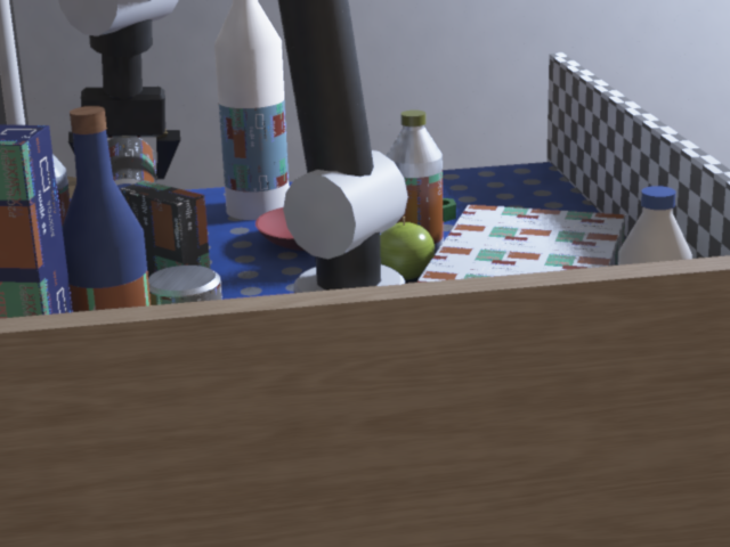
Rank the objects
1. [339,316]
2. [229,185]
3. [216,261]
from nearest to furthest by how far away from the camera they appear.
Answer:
[339,316] < [216,261] < [229,185]

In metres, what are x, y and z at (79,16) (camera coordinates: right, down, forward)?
(-0.314, -0.283, 1.411)

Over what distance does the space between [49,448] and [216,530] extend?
0.355 ft

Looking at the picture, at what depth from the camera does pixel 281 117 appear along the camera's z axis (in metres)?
1.715

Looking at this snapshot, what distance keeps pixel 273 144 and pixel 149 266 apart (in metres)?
0.418

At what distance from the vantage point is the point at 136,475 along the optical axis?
0.723 m

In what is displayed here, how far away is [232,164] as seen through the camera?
5.653 feet

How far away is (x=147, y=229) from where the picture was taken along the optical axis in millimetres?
1326

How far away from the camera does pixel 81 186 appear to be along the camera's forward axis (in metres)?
1.123

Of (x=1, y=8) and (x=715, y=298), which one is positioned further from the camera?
(x=1, y=8)

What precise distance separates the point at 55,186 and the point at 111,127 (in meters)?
0.458

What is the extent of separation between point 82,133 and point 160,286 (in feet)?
0.637

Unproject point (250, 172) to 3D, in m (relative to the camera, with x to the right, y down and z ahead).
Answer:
(-0.153, -0.134, 1.717)

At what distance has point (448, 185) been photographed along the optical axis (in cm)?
185.6

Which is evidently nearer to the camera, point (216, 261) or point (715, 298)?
point (715, 298)

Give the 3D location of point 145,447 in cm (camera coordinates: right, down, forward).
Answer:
(-12.3, 9.7, 71.8)

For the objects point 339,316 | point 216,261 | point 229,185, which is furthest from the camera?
point 229,185

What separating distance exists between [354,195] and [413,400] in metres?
0.631

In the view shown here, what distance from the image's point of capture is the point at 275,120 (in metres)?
1.705

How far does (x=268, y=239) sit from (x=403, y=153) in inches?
8.14

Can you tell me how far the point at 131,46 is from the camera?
4.731 feet

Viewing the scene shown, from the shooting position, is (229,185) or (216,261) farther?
(229,185)

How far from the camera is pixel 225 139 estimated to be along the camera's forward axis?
1719 millimetres
